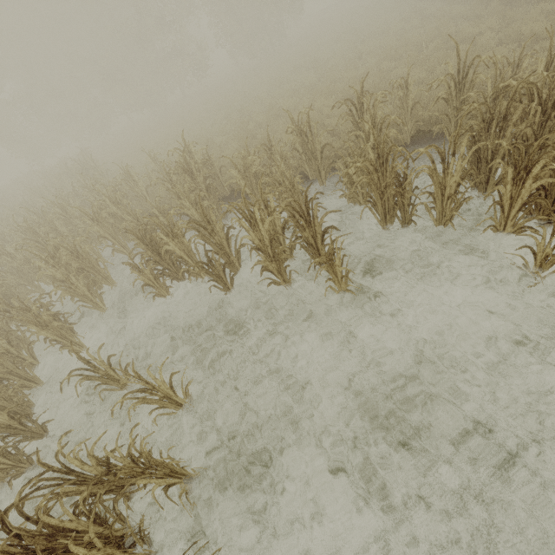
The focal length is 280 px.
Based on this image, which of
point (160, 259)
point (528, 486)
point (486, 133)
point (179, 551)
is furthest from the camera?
point (160, 259)

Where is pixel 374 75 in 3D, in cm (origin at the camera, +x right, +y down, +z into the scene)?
(370, -772, 1062)

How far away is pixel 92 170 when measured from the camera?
14031 millimetres

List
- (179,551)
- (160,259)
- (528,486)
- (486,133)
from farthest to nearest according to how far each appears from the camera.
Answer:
(160,259), (486,133), (179,551), (528,486)

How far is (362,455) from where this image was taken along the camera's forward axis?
3.29 meters

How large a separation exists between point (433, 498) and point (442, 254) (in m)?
3.40

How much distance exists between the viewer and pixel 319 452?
3457 mm

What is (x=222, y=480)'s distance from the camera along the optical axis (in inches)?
143

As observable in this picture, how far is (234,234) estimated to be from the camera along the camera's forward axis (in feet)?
21.7

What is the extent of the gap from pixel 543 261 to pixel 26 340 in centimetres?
1028

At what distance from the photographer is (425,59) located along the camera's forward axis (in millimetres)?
9352

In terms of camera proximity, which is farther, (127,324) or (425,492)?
(127,324)

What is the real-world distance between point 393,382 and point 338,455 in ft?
3.75

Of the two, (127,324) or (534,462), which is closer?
(534,462)

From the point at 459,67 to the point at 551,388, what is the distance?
5305mm

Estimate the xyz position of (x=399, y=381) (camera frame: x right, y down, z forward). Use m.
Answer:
(1.60, 1.36, 3.65)

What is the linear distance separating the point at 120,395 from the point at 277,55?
102 ft

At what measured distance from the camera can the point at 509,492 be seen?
2701 millimetres

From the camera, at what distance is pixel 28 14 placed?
22781mm

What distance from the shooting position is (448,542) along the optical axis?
2.63 meters

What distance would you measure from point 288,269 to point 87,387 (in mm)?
4668

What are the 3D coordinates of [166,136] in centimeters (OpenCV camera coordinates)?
(-717, -914, 1800)

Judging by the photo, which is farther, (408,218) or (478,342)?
(408,218)
